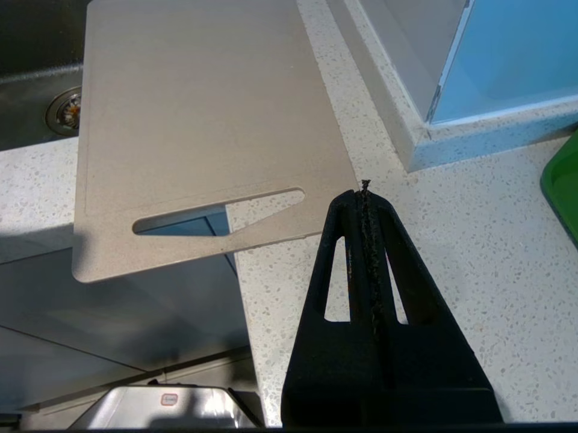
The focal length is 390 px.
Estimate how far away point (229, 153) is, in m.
0.377
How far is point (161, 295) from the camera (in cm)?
57.3
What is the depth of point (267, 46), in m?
0.445
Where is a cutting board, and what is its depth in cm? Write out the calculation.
Location: (210, 131)
Edges: (79, 141), (342, 141)
Apparent span = 342 − 79 = 263 px
Actual span ≈ 26.2 cm
Depth = focal length × actual span ÷ apparent span = 390 × 26.2 ÷ 263 = 38.9 cm
